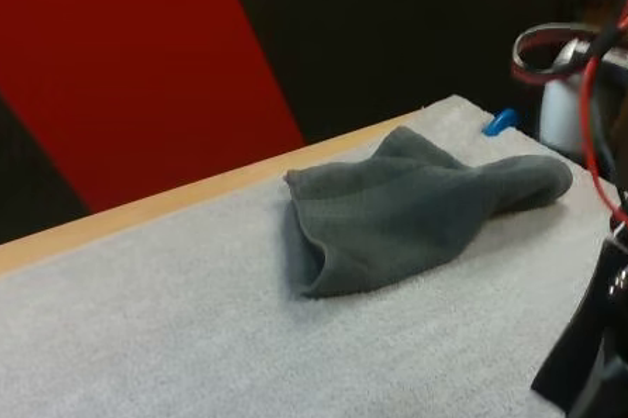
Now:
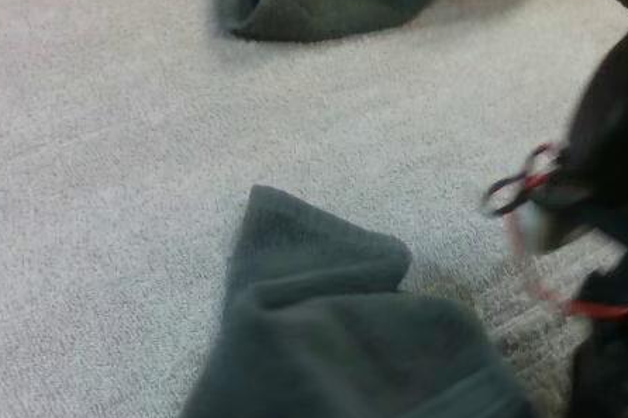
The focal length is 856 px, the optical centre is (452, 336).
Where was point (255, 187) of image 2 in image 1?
out of view
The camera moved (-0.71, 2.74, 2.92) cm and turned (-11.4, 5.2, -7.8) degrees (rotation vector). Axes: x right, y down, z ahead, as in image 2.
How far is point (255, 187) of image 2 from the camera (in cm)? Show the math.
In image 1: out of view, so can't triangulate
Depth ≈ 48.1 cm
